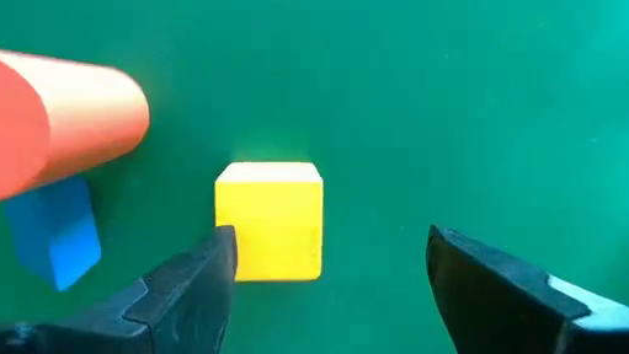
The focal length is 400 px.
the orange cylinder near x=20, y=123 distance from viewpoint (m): 0.072
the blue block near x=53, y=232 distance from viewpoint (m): 0.114
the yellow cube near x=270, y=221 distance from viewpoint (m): 0.110
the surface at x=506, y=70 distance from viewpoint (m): 0.136
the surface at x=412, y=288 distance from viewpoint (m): 0.149
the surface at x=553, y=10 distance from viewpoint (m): 0.133
